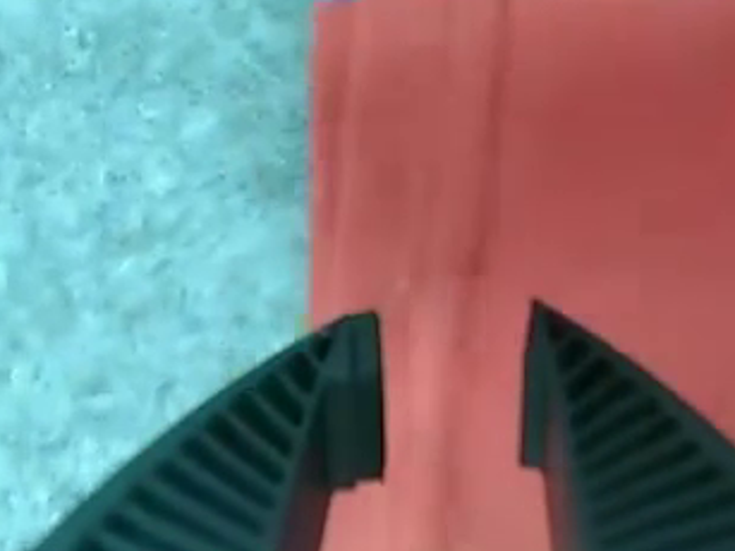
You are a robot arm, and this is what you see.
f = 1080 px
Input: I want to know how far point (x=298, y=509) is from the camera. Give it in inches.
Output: Around 4.2 in
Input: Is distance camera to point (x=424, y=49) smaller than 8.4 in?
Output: Yes
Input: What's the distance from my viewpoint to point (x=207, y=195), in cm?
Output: Around 15.3 cm
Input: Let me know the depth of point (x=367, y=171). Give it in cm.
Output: Around 14.9 cm
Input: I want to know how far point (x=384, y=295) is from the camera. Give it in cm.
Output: Around 15.1 cm
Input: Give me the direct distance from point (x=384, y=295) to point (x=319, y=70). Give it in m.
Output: Around 0.032 m
